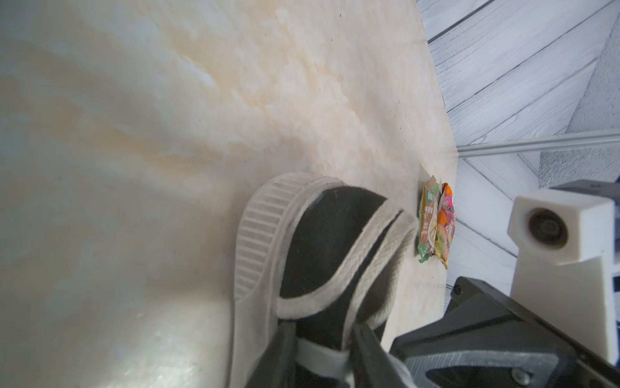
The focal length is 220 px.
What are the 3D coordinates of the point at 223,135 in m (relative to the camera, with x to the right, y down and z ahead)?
(-0.049, -0.034, 0.113)

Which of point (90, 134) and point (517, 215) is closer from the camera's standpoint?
point (90, 134)

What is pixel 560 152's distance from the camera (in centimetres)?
60.5

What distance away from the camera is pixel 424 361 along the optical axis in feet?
0.361

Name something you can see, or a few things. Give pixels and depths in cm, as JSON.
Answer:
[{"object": "white strip", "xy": [318, 355], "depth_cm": 8.6}]

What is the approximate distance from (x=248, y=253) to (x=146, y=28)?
0.097m

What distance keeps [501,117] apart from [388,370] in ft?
2.424

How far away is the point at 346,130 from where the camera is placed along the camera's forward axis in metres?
0.203

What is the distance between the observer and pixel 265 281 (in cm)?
9.9

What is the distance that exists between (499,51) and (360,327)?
571 millimetres

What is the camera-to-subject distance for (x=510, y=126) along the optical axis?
23.57 inches

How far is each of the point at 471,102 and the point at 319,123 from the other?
56.2cm

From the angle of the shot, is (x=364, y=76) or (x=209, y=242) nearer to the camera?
(x=209, y=242)

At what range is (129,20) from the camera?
83 millimetres

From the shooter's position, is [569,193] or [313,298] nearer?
[313,298]

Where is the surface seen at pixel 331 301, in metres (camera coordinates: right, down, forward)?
(0.005, 0.036, 0.087)

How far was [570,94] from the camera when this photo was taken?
476 mm

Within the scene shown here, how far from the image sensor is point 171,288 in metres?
0.098
